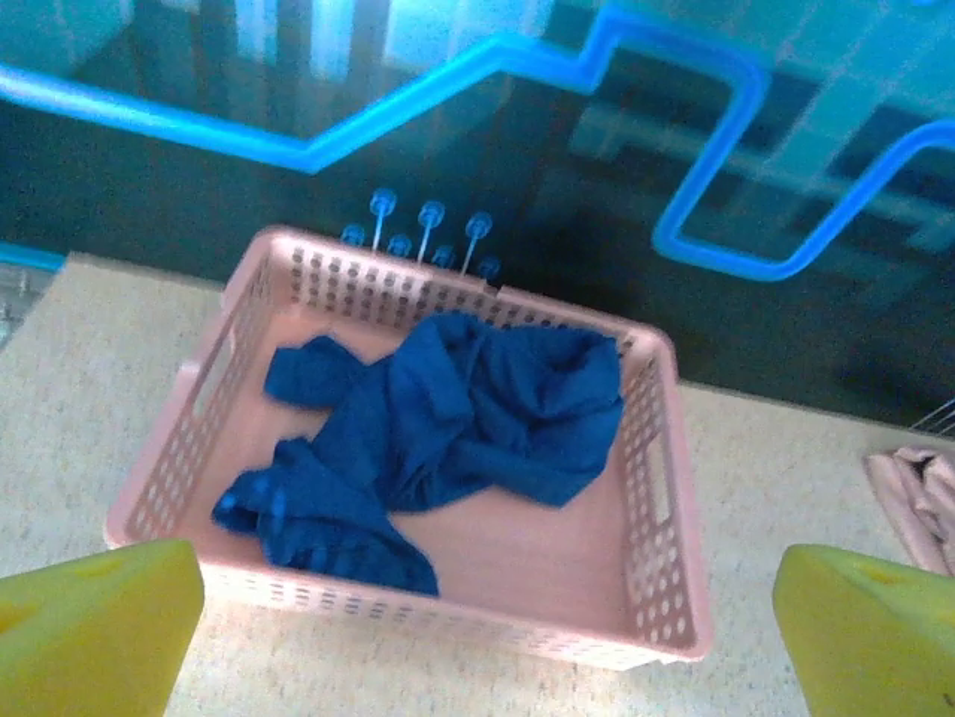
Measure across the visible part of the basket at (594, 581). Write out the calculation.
Actual span ≈ 33.9 cm
Edges: (172, 390), (697, 529)
Span in pixels = √((697 - 172)² + (529 - 390)²) = 543 px
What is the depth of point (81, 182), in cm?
42.6
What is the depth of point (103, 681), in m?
0.072
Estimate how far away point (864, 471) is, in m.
0.567
